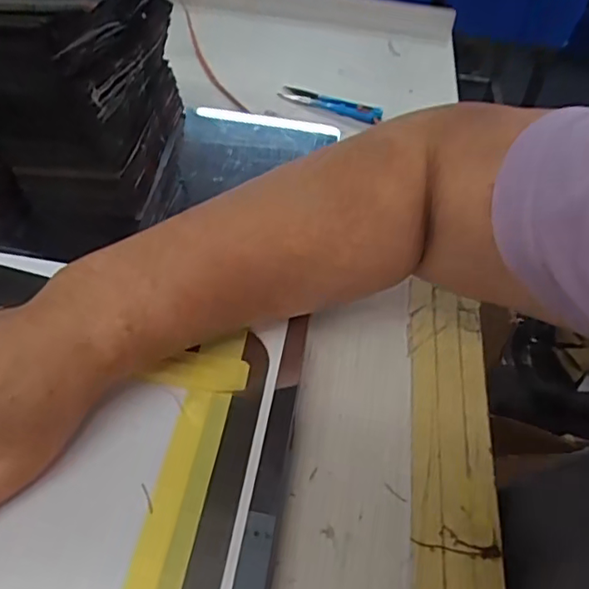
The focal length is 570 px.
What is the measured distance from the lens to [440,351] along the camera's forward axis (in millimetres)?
364

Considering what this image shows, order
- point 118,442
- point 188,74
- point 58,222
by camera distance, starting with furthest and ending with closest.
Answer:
point 188,74
point 58,222
point 118,442

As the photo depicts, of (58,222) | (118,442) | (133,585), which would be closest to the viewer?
(133,585)

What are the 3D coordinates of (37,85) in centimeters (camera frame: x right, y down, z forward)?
(-14.3, -11.7, 32.1)

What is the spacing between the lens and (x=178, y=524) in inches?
10.25

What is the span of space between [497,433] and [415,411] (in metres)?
0.49

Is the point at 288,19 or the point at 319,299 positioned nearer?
the point at 319,299

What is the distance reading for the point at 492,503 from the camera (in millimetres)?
298

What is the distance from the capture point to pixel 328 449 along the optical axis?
0.31 m

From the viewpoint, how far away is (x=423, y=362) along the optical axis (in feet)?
1.17

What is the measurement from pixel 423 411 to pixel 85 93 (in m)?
0.27

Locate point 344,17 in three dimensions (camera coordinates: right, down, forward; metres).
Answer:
(0.059, -0.324, 0.672)

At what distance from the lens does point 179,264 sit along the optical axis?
0.912ft

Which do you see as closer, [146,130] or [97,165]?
[97,165]

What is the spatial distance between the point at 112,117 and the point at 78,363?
0.17 m

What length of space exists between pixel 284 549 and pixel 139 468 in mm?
81

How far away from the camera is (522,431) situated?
0.77 meters

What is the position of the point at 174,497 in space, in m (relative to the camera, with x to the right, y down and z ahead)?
(-0.056, 0.094, 0.266)

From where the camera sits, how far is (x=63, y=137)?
0.35m

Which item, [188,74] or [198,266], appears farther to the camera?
[188,74]

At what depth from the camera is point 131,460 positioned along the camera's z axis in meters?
0.27

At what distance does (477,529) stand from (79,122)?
0.31 m

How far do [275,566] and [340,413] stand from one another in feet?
0.29
